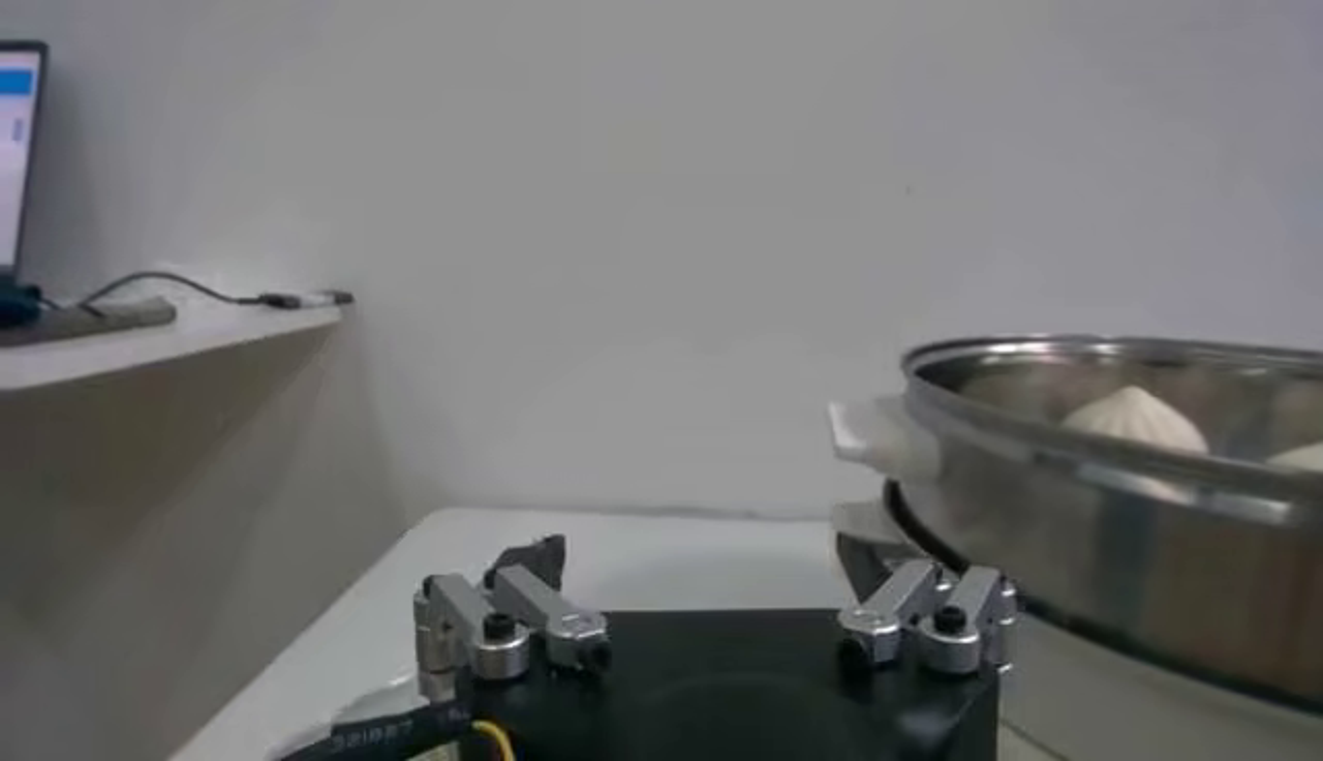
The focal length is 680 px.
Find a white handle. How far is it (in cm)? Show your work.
Location: (879, 439)
Edge pixels: (835, 445), (933, 437)
Size in pixels = sqrt((933 - 835)**2 + (445 - 437)**2) = 98 px
Real size ~ 4.4 cm
Distance from the camera = focal length * real size / size in pixels = 680 * 4.4 / 98 = 30.5 cm
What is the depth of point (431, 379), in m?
0.707
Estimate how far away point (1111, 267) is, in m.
0.621
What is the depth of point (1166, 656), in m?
0.221
